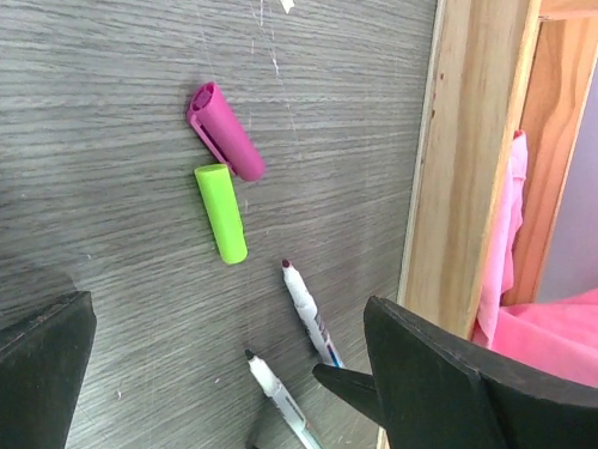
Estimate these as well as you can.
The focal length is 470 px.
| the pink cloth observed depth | 0.31 meters |
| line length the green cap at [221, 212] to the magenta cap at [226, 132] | 0.03 meters |
